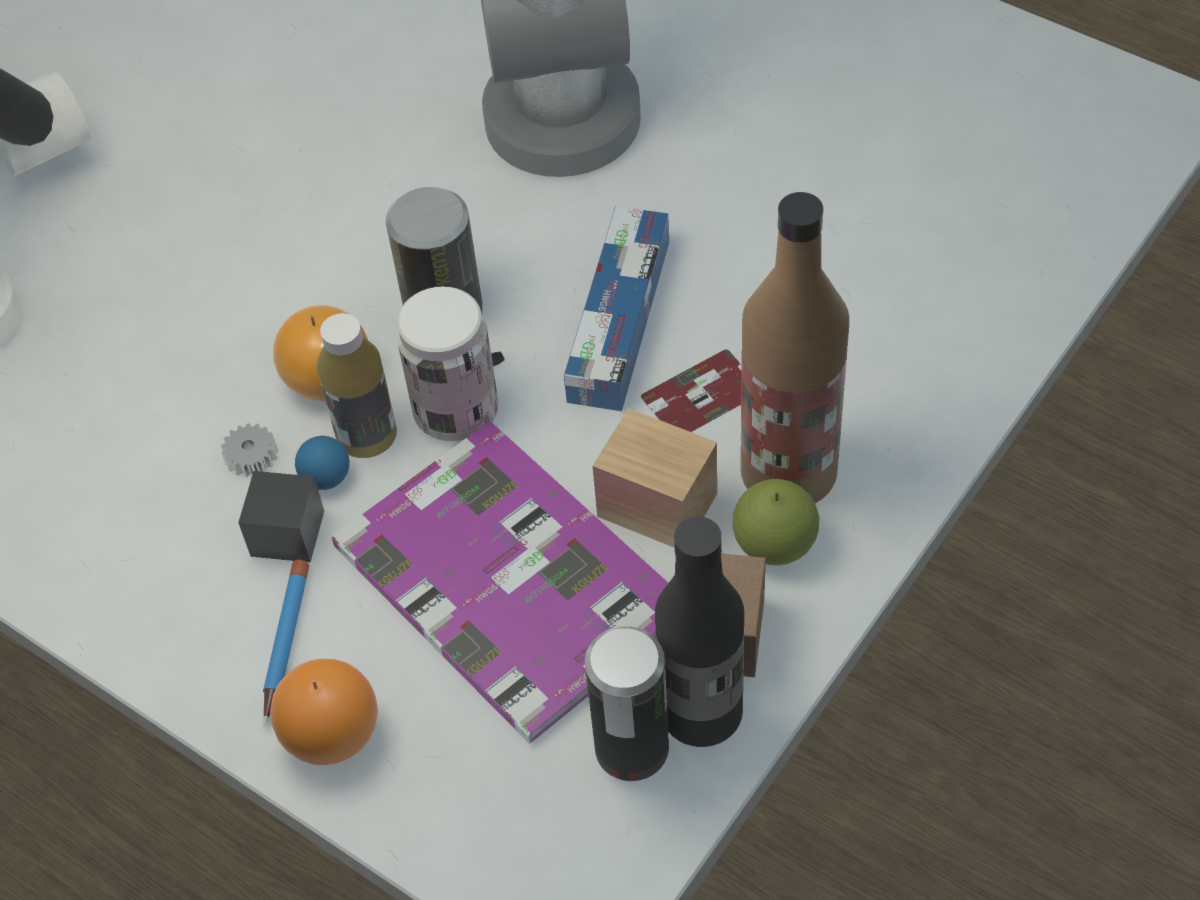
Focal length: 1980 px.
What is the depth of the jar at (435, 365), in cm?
150.8
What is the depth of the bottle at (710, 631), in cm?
132.0
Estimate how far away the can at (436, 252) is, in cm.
156.4
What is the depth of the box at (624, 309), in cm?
163.4
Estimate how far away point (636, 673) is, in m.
1.303
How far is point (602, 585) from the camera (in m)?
1.485
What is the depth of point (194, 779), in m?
2.420
